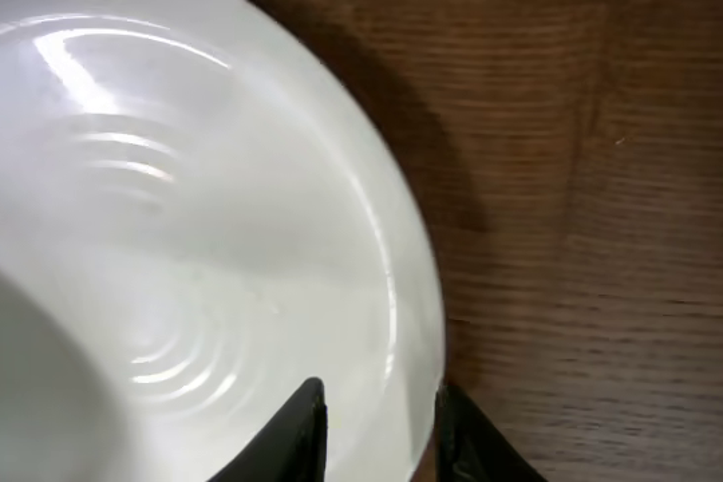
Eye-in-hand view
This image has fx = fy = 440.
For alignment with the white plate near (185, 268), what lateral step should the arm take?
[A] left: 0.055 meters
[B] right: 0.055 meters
[A]
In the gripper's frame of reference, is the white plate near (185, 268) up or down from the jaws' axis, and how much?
Up: 0.013 meters.
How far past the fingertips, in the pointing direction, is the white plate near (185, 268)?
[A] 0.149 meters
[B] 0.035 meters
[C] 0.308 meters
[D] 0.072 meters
[B]
